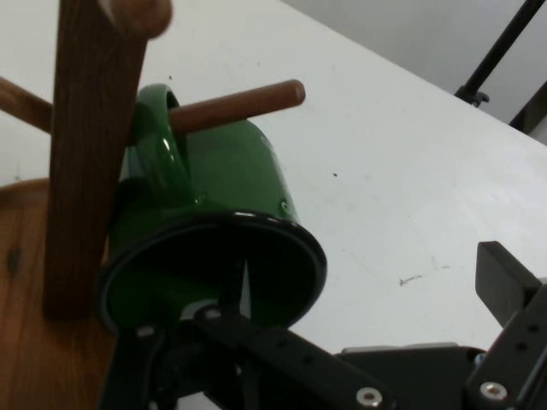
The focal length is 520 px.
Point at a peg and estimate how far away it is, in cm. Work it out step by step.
Pixel: (239, 102)
Opposite edges: (171, 123), (304, 90)
Span in pixels = √((304 - 171)² + (123 - 90)²) = 137 px
Physical span ≈ 4.7 cm
Distance = focal length × physical span / span in pixels = 520 × 4.7 / 137 = 17.8 cm
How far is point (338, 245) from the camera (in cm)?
37.3
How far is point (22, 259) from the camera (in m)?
0.271
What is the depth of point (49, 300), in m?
0.240
